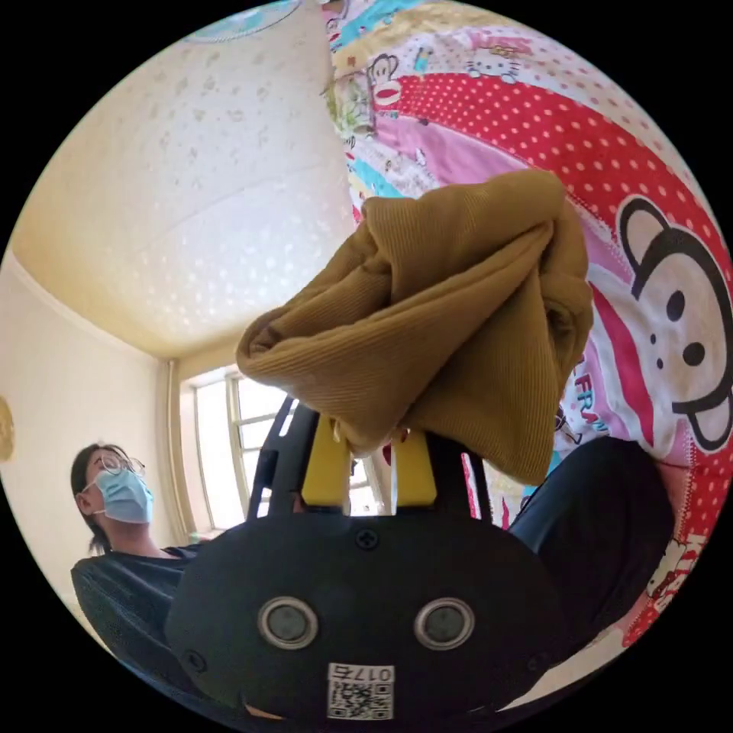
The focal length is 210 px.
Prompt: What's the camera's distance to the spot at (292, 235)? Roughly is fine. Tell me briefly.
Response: Somewhere near 1.2 m.

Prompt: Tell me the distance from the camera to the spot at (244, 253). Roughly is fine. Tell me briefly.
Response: Roughly 1.2 m.

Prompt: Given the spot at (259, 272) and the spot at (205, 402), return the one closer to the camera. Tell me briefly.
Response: The spot at (259, 272), by the look of it.

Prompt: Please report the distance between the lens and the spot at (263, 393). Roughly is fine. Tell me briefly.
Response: Estimated at 2.2 m.

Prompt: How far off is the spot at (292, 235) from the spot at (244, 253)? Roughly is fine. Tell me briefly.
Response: Around 0.4 m, point to point.

